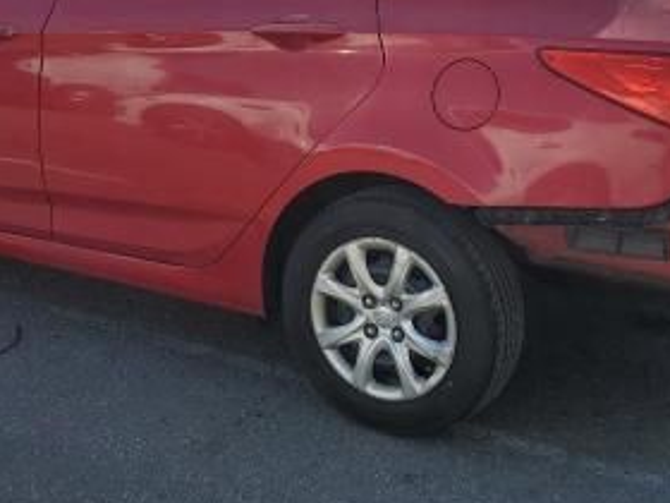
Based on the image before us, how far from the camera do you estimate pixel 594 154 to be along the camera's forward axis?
3051 mm

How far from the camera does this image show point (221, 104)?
348 centimetres

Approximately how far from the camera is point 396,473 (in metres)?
3.32

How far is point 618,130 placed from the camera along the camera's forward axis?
9.90 ft

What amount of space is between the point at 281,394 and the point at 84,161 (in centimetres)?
93

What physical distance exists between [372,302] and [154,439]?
722 millimetres

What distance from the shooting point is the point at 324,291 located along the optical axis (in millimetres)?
3473

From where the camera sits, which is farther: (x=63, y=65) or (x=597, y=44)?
(x=63, y=65)

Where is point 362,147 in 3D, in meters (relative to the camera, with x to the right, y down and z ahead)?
(0.07, -0.28, 3.27)

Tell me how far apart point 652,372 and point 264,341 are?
124cm

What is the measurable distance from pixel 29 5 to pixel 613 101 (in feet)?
6.15

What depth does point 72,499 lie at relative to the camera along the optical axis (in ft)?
10.5

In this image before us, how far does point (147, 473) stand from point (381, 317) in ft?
2.45

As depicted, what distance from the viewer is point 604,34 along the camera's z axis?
3.01 metres

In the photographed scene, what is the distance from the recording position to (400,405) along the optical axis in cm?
343

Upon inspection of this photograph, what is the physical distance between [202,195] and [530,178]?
1.01 metres

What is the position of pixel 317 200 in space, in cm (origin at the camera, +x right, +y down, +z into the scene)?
(-5, -15, 349)

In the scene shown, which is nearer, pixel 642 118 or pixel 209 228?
pixel 642 118

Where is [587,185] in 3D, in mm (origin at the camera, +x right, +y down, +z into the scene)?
(621, -164, 3073)

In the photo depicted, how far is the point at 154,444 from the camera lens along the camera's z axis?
3.47m
